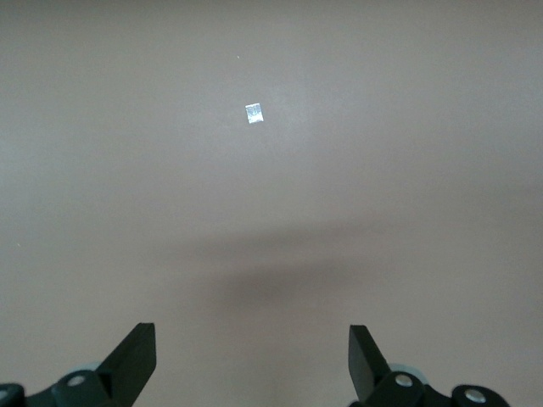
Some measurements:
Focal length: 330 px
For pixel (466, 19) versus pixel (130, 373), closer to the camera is pixel (130, 373).
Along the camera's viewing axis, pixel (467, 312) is 59.8 centimeters out.
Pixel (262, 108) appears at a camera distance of 54.9 centimeters.
